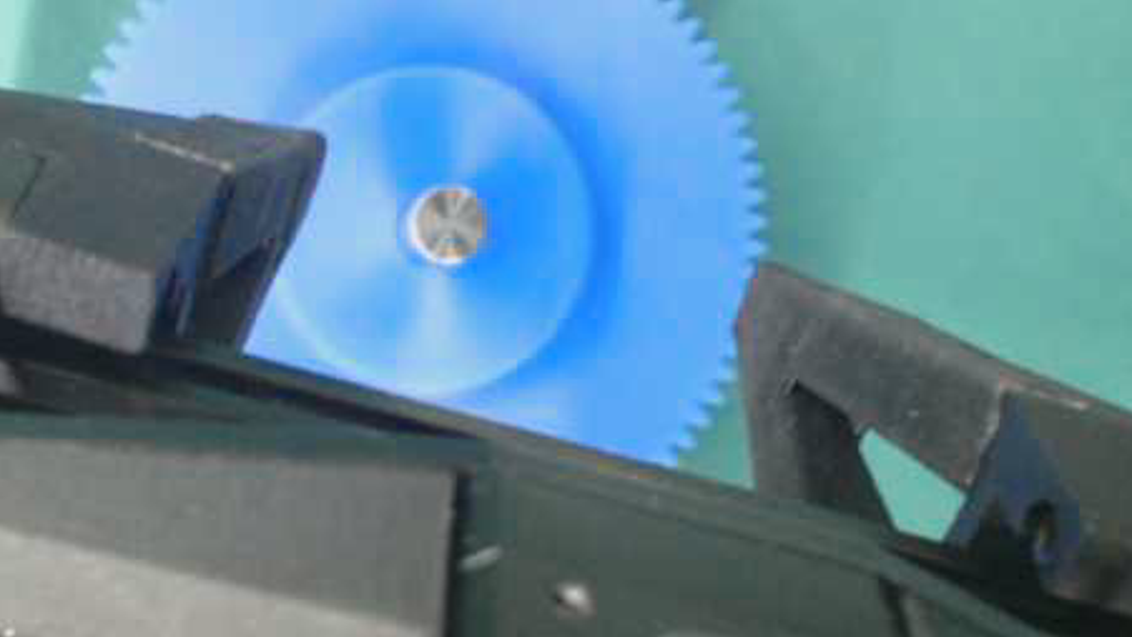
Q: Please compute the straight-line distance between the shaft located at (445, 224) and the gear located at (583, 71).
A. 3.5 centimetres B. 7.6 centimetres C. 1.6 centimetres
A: A
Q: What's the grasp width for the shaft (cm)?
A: 1.3 centimetres
